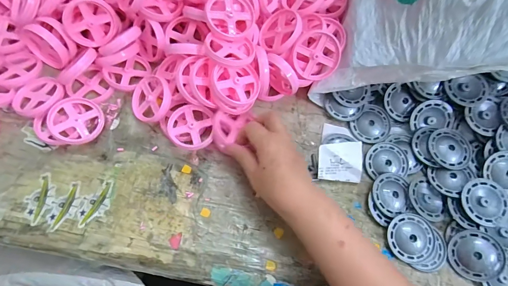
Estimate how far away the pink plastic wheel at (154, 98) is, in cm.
41.3
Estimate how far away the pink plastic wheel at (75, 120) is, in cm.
38.8
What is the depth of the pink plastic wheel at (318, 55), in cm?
39.8
